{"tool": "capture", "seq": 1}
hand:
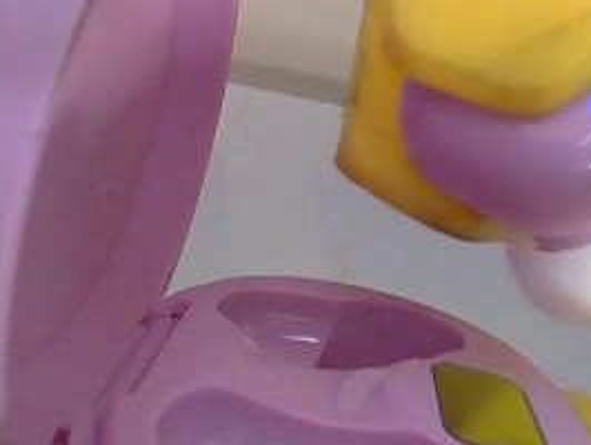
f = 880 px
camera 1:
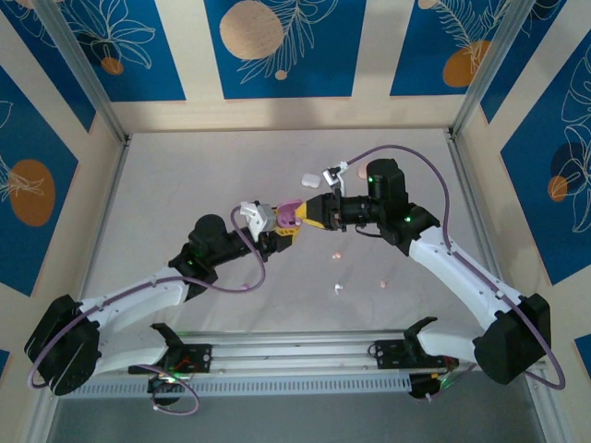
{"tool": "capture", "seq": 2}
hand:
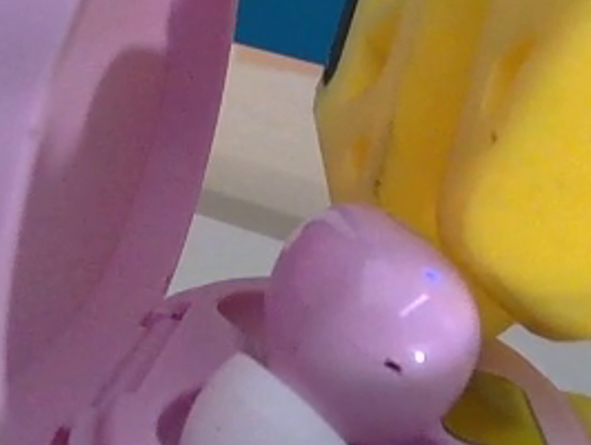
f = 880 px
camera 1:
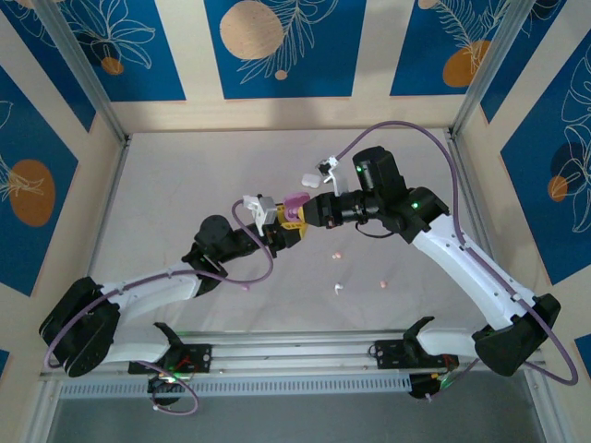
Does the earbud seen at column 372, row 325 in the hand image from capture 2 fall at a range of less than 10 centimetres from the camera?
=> Yes
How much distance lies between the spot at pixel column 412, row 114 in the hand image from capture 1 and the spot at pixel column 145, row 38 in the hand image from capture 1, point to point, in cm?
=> 2.7 centimetres
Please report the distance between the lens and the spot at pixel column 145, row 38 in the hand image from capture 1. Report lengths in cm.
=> 8.1 centimetres
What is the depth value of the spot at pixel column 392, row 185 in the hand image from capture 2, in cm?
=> 7.9 centimetres
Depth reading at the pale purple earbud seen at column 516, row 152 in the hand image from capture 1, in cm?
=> 6.6 centimetres
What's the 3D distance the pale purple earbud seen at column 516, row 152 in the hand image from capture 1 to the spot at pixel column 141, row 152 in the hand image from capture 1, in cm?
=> 3.9 centimetres
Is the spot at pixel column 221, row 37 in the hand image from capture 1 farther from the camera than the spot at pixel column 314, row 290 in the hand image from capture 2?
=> Yes
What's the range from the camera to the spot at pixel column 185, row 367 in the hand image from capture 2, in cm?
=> 8.0 centimetres
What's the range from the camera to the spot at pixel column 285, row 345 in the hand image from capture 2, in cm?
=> 6.9 centimetres
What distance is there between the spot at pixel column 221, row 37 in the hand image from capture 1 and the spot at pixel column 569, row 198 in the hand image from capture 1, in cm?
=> 4.0 centimetres
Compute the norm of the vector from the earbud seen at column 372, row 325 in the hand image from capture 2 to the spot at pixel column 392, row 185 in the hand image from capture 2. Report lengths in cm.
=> 1.7 centimetres
